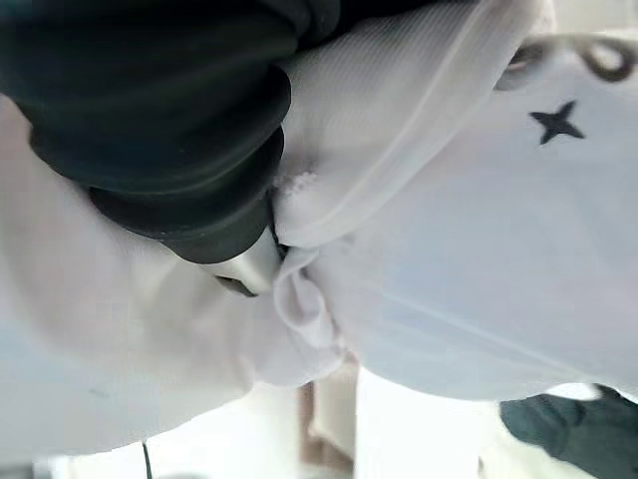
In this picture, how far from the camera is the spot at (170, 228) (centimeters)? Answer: 6.6 cm.
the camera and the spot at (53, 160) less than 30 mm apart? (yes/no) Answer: No.
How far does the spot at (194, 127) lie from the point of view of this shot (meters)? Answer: 0.061 m.
